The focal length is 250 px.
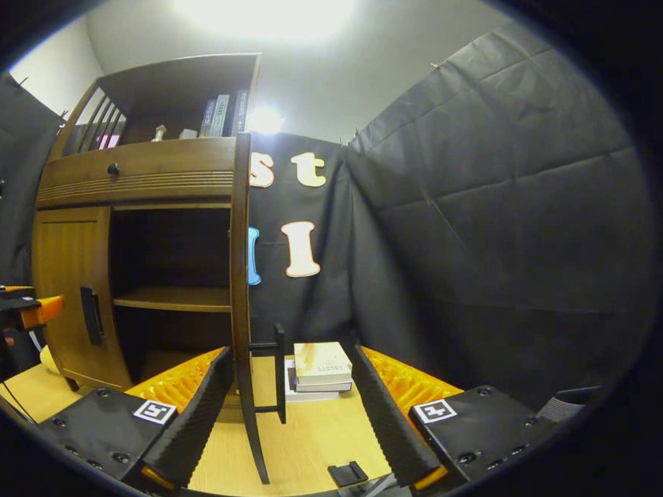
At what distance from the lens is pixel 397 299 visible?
1.003 meters

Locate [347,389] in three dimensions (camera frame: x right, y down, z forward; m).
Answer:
(0.061, 0.434, 0.556)

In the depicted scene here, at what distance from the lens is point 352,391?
0.585 m

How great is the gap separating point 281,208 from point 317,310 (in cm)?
62.1

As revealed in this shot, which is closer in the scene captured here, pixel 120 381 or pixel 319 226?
pixel 120 381

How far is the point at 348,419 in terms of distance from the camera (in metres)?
0.472

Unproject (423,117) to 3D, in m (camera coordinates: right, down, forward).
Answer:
(0.427, -0.638, 0.863)

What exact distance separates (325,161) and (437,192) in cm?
90.6

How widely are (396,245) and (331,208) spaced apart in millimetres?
477

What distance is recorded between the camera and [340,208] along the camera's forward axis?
1362mm

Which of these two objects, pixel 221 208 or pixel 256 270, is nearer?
pixel 221 208

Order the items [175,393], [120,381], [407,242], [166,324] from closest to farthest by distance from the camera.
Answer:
[175,393] < [120,381] < [166,324] < [407,242]

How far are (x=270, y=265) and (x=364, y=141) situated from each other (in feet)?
3.273

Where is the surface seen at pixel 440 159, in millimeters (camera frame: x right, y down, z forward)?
(432, -382, 809)

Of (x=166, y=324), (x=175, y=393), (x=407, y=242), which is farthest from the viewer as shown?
(x=407, y=242)

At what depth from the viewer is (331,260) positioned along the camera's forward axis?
4.132ft

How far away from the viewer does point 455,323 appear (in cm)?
74.6

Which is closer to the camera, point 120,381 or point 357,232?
point 120,381

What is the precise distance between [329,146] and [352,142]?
0.197 meters

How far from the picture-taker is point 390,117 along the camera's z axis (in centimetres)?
108.9

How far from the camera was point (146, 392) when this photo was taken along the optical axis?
0.219 ft

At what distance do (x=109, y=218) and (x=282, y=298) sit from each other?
2.905 ft

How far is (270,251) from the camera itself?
3.683ft
